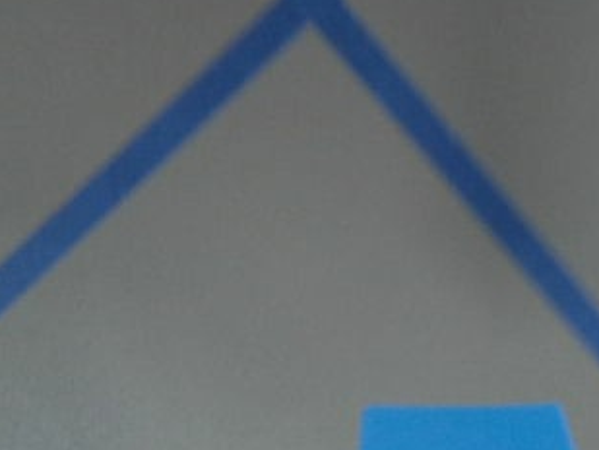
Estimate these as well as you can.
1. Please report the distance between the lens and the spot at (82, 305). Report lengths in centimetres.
25.7 centimetres.
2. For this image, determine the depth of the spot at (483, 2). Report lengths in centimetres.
22.7 centimetres.
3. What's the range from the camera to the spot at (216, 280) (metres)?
0.254 metres.
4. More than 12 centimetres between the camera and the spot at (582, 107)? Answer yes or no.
Yes.
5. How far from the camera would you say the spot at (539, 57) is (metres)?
0.230 metres.
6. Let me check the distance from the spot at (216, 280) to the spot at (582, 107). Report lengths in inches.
4.3 inches.
